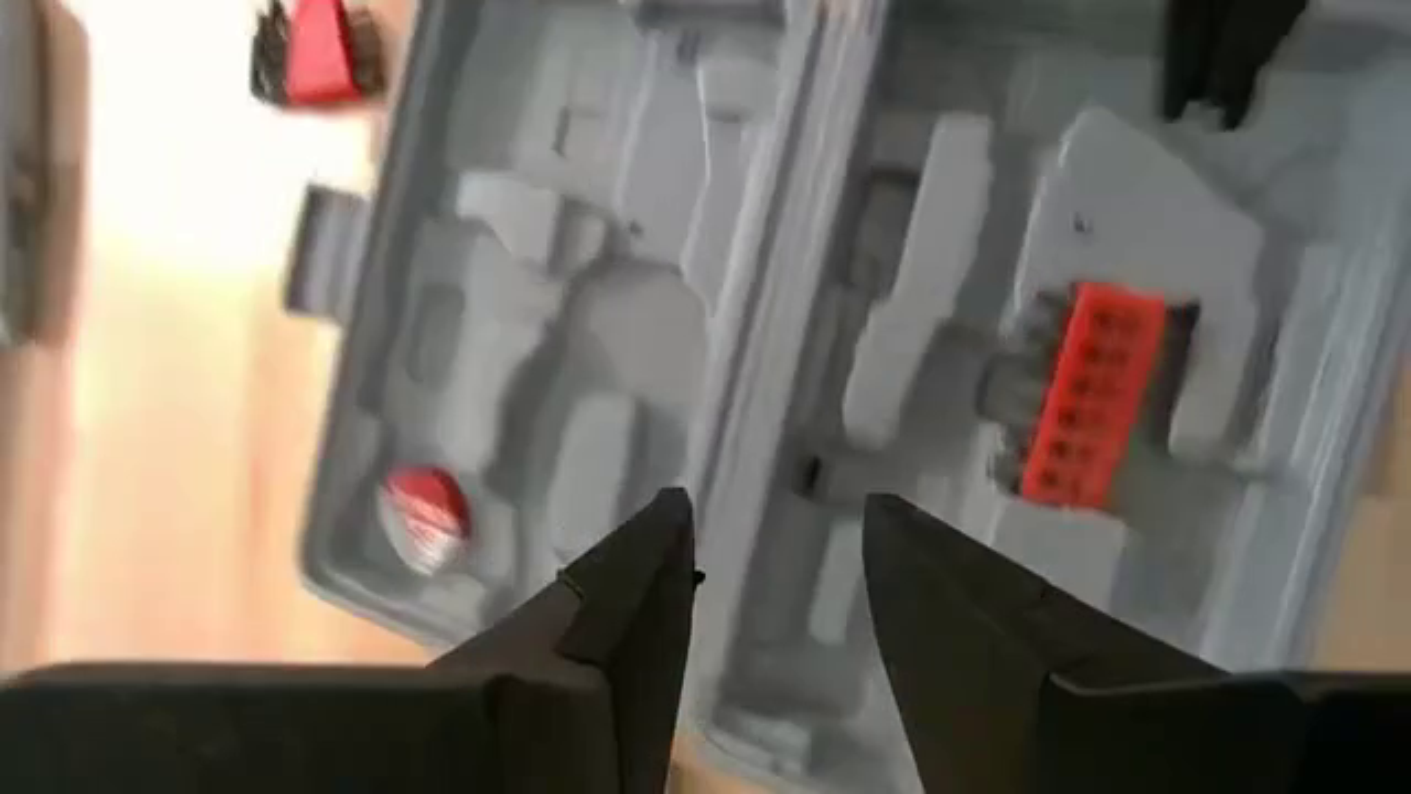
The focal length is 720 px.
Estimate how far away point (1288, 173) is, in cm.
15.2
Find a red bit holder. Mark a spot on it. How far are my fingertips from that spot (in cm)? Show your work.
Where the fingertips would meet: at (777, 528), depth ≈ 11.0 cm
Red bit holder: at (1105, 367), depth ≈ 15.5 cm
Ahead = object depth - fingertip depth = 15.5 - 11.0 = 4.5 cm
Right of the fingertips ≈ 7.6 cm
Down from the fingertips ≈ -2.7 cm
Straight-line distance = √(ahead² + right² + down²) = √(4.5² + 7.6² + (-2.7)²) = 9.2 cm
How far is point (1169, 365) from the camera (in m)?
0.159
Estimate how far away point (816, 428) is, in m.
0.183
